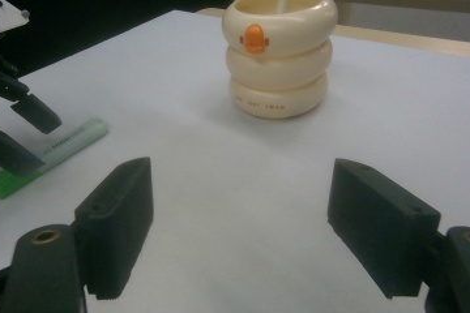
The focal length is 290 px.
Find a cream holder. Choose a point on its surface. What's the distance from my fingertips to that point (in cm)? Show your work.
Where the fingertips would meet: pixel (237, 173), depth ≈ 11.2 cm
Cream holder: pixel (280, 50), depth ≈ 23.3 cm
Forward = object depth - fingertip depth = 23.3 - 11.2 = 12.1 cm
Right of the fingertips ≈ 4.5 cm
Down from the fingertips ≈ -9.4 cm
Distance = √(forward² + right² + down²) = √(12.1² + 4.5² + (-9.4)²) = 16.0 cm
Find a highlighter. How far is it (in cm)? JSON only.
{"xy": [4, 183], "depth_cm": 25.6}
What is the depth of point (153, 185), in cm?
24.5
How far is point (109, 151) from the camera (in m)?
0.287
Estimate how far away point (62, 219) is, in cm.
23.0
